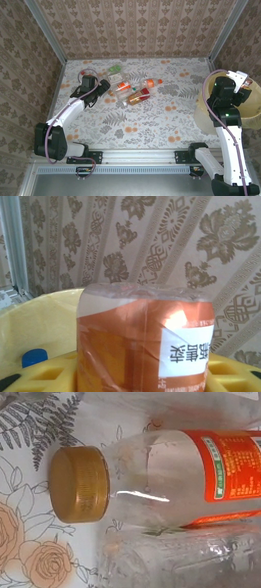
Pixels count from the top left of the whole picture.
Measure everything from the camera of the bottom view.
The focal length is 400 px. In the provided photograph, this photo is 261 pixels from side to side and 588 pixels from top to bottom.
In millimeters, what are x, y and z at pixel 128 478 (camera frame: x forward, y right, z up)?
(216, -1, 7)

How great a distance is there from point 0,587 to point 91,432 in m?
0.102

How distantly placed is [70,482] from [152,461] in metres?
0.047

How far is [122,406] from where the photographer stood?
25.6cm

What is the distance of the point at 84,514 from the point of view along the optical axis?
0.201 metres

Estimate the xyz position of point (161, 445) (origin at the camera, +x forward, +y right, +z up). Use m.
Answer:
(0.219, 0.017, 0.025)

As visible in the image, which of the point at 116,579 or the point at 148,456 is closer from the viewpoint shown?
the point at 148,456

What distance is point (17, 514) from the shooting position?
0.714ft

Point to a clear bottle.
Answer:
[192,580]

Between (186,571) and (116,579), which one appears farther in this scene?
(116,579)

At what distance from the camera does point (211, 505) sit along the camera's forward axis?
0.229m

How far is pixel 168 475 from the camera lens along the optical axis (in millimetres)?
216

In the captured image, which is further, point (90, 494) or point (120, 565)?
point (120, 565)

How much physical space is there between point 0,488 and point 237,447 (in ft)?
0.451

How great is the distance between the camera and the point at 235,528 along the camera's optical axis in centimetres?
25.4

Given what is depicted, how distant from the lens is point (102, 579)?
25.0 centimetres

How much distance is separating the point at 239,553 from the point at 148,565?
0.064 metres

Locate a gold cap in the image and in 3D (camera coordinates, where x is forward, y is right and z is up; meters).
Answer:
[79,485], at (0.193, -0.025, 0.002)

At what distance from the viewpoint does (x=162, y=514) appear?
0.224 meters
